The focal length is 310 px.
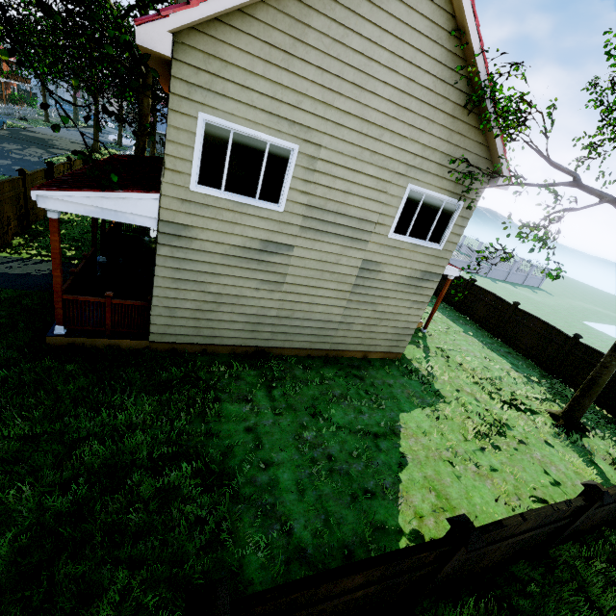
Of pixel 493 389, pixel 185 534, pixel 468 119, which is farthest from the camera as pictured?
pixel 493 389

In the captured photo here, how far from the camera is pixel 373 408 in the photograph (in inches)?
320

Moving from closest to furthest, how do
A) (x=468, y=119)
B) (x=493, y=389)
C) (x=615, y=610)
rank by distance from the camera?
(x=615, y=610)
(x=468, y=119)
(x=493, y=389)

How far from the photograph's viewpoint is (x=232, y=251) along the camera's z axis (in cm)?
711

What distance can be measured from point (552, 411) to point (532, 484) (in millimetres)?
4392

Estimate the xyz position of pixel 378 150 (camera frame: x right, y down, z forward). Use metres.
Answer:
(1.62, -3.61, 7.07)

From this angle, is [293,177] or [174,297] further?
[174,297]

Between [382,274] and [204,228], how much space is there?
4.96 meters

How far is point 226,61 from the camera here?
5.43 m

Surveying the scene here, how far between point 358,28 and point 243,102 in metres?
2.57

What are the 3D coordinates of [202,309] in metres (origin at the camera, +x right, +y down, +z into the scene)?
(-2.58, 0.04, 7.55)

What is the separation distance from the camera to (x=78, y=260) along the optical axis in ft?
35.6

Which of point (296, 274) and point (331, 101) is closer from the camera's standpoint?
point (331, 101)

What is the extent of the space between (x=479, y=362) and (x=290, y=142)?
1126 cm

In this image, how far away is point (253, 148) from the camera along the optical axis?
6273 millimetres

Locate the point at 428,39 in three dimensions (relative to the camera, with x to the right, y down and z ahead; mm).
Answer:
(2473, -5487, 6305)

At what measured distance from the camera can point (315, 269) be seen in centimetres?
805

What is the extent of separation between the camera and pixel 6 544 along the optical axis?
3688mm

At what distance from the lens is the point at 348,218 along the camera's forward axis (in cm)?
766

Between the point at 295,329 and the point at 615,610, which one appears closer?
the point at 615,610

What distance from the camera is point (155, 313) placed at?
7215 millimetres

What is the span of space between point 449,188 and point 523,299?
24422mm

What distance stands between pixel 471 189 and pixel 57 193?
9.00 metres
